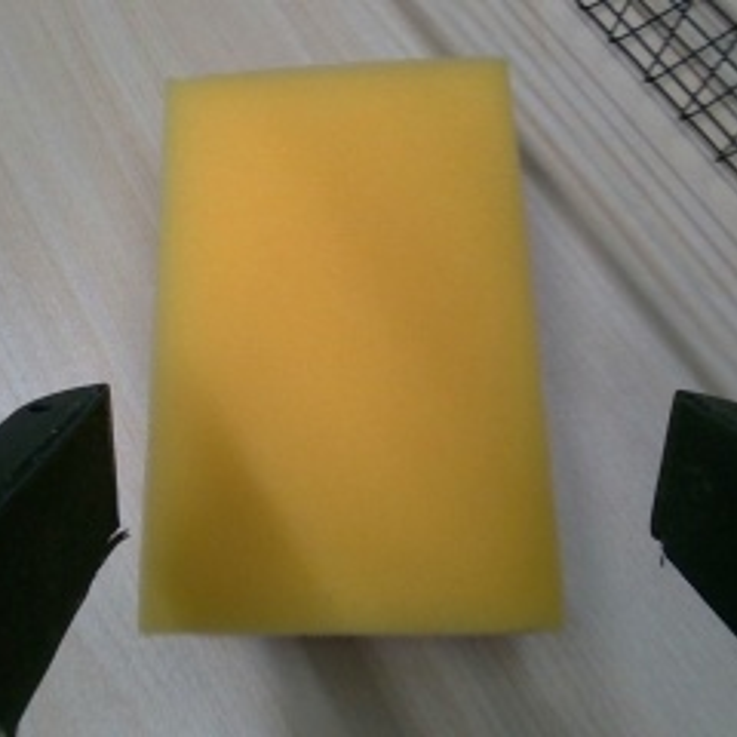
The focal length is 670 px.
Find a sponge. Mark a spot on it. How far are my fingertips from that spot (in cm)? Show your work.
Where the fingertips would meet: at (371, 407), depth ≈ 11.2 cm
Sponge: at (354, 336), depth ≈ 12.4 cm
Ahead = object depth − fingertip depth = 12.4 − 11.2 = 1.2 cm
Right of the fingertips ≈ -0.2 cm
Down from the fingertips ≈ -1.2 cm
Distance = √(ahead² + right² + down²) = √(1.2² + (-0.2)² + (-1.2)²) = 1.7 cm
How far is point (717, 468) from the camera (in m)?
0.079
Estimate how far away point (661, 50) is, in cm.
16.2
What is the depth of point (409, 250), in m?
0.127
